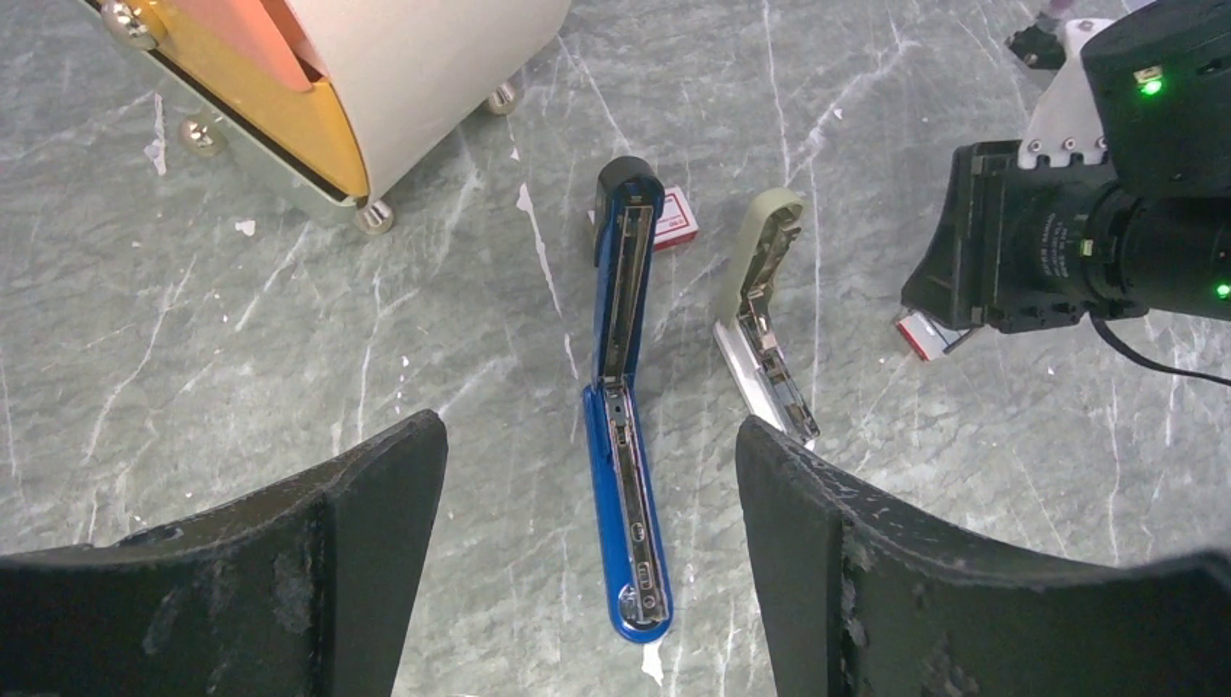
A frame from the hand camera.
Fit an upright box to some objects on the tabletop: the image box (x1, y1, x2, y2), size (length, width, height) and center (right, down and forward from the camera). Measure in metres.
- blue stapler: [582, 157, 672, 643]; [0.216, 0.033, 0.151]; [0.010, 0.042, 0.319] m

